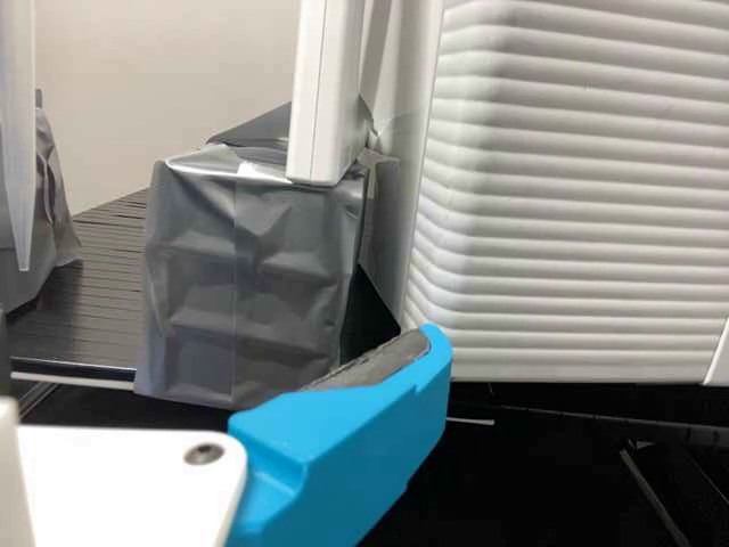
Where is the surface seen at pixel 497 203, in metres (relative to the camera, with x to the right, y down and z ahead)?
(0.047, -0.025, 0.177)

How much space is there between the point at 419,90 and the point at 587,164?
76mm

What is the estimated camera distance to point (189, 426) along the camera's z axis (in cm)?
25.2

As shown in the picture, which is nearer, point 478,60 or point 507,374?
point 478,60

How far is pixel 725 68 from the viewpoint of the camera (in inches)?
6.57

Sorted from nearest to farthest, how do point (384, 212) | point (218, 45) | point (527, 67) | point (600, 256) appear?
1. point (527, 67)
2. point (600, 256)
3. point (384, 212)
4. point (218, 45)

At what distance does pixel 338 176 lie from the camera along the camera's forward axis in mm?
188

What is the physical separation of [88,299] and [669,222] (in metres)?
0.33

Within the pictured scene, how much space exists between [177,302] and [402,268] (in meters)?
0.10

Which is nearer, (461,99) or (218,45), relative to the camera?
(461,99)

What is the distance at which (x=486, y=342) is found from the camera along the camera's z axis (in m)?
0.20

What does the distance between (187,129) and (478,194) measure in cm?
69.3

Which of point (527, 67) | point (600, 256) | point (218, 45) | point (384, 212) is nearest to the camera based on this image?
point (527, 67)

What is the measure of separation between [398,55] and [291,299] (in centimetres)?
13.4

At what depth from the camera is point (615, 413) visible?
0.876 feet

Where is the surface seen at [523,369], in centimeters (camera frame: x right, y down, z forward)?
(6.5, 3.9, 20.3)

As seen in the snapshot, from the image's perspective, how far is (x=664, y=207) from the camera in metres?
0.18

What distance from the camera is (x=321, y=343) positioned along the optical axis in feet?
0.72

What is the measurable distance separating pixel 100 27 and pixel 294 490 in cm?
85.5

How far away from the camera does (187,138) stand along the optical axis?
768 millimetres

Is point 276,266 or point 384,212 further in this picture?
point 384,212

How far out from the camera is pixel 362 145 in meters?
0.25

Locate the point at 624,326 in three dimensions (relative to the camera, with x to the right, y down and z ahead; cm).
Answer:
(10.4, 2.1, 19.9)
